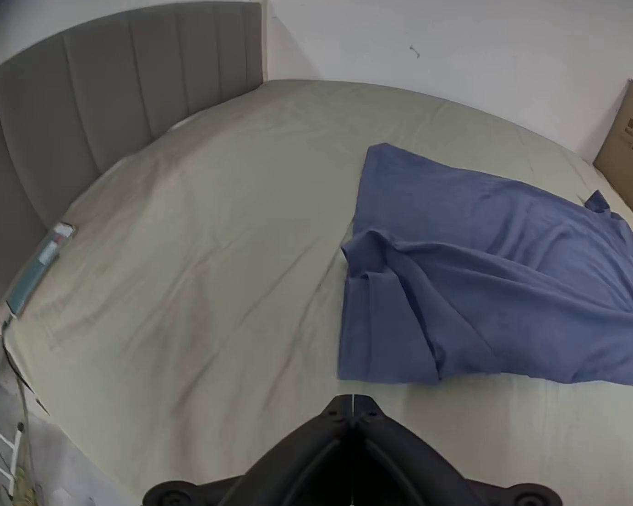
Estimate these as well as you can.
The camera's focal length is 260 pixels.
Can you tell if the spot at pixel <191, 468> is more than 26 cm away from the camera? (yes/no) No.
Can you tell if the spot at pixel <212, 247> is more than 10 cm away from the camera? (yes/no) Yes.
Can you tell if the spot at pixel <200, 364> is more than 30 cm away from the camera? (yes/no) No.
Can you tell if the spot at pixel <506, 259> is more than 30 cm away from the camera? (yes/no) No.
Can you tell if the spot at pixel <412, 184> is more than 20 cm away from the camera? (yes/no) Yes.
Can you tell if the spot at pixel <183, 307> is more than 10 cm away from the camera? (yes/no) Yes.
